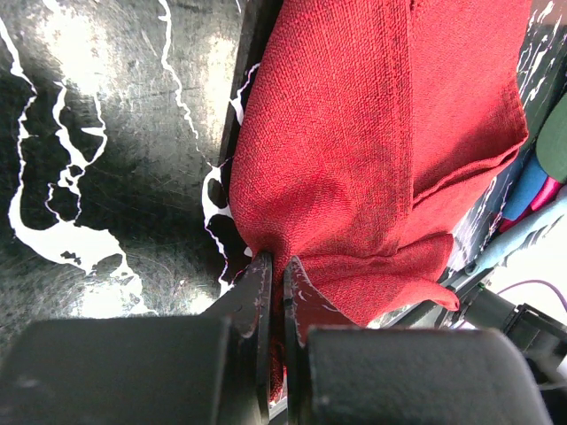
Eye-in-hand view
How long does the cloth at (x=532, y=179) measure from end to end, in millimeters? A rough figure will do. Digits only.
81

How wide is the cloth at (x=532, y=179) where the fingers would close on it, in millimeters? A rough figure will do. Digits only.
28

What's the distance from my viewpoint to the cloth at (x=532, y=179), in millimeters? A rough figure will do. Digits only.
436

